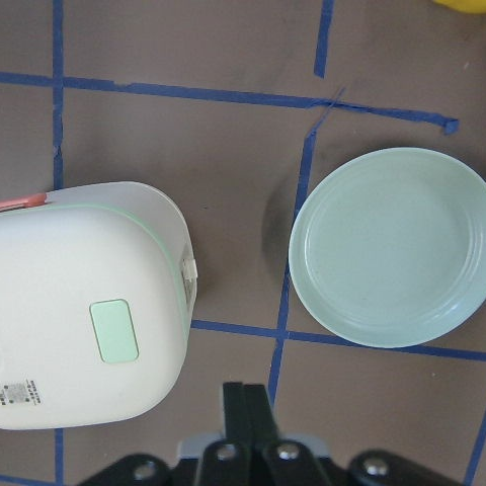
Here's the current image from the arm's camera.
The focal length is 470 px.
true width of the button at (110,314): 2.5 cm.
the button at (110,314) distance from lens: 30.7 cm.
